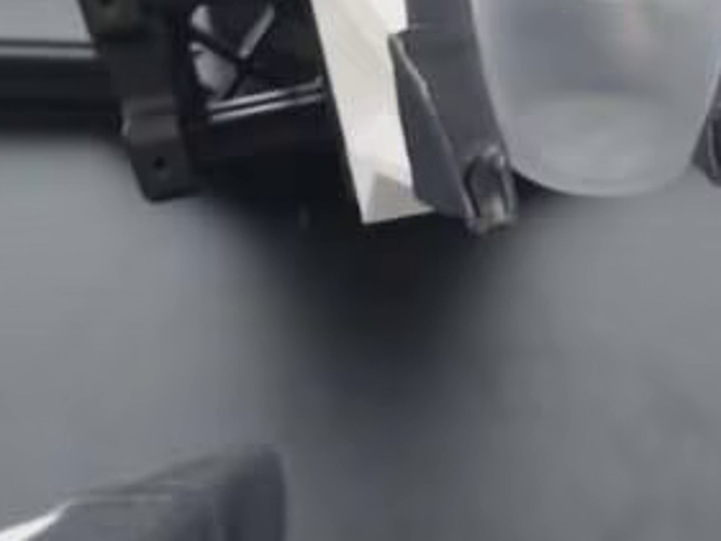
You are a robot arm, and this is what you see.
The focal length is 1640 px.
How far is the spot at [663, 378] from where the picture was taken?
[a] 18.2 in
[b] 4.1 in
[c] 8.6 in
[a] 18.2 in
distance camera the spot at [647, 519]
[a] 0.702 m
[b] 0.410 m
[b] 0.410 m
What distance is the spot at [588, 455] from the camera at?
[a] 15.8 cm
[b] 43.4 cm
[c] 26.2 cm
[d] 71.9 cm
[b] 43.4 cm
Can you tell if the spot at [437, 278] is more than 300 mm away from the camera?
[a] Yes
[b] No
[a] Yes
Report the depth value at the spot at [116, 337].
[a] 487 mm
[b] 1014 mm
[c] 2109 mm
[a] 487 mm
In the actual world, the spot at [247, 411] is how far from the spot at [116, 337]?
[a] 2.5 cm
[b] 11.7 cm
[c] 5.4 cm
[c] 5.4 cm
